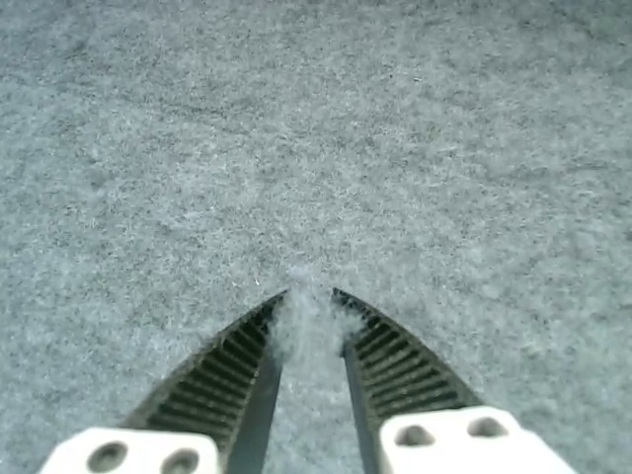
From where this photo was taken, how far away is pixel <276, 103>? 8.3 inches.
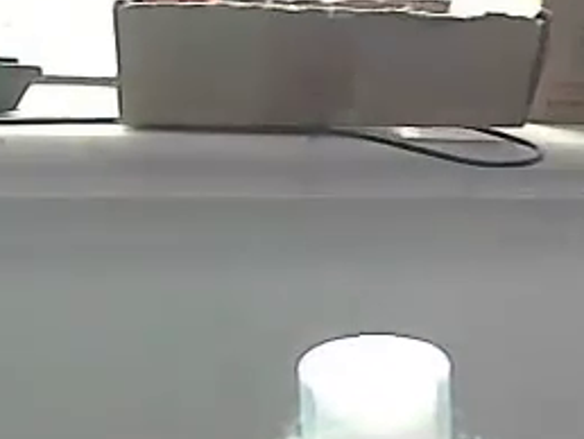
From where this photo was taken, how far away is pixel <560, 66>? 21.2 inches.
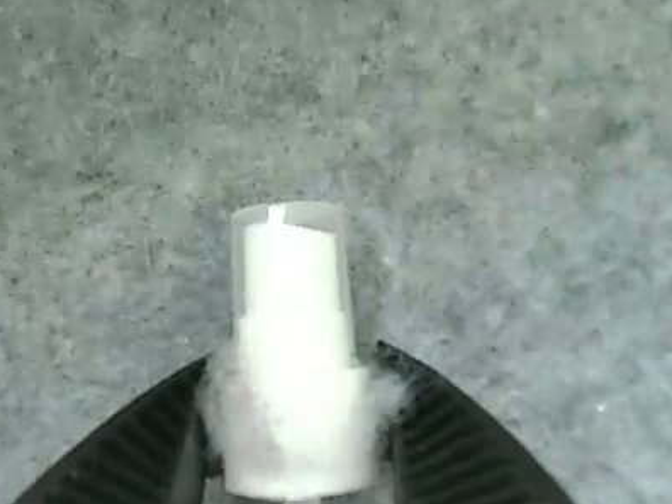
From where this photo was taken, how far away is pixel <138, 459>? 4.0 inches.
